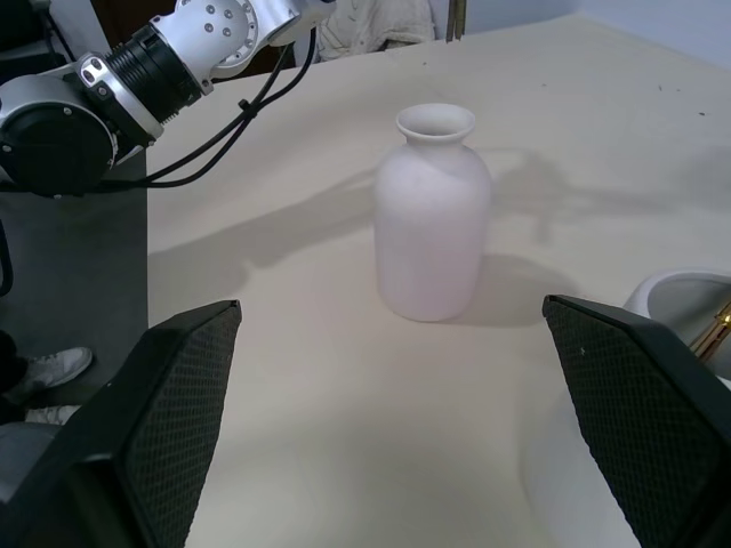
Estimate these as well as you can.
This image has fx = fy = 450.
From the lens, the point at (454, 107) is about 10.8 in away.
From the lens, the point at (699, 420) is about 2.3 in away.
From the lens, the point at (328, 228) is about 16.4 in away.
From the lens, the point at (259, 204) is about 17.7 in away.
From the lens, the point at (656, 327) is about 3.0 in away.
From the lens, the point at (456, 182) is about 10.3 in away.
